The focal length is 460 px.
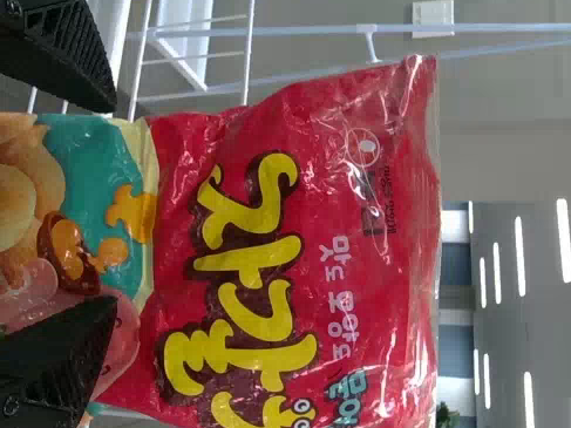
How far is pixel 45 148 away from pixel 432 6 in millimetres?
1418

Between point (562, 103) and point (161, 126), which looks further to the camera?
point (562, 103)

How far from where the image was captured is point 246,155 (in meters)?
0.167

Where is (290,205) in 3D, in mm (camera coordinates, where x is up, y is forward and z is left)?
(3, 163, -2)

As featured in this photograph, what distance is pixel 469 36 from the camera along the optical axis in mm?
1299

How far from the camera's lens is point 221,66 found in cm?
150.3

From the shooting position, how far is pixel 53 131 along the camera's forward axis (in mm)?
181

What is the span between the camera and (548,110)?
1.189 metres

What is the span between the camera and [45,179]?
17.5 centimetres

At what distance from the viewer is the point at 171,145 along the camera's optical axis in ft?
0.594

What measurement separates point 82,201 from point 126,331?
52mm

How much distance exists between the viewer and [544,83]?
1.206 metres

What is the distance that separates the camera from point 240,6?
5.098 ft

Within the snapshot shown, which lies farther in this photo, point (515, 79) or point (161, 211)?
point (515, 79)

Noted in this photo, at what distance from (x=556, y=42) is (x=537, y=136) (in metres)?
0.297

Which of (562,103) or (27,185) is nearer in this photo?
(27,185)

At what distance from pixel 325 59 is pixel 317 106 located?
1333 mm

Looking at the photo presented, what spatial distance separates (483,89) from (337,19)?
50.8 centimetres

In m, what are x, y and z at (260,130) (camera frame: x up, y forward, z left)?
(0.030, 0.167, 0.009)

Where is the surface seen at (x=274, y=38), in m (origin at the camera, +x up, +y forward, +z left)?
(0.574, 1.489, 0.034)

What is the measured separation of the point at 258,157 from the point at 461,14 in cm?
139.0
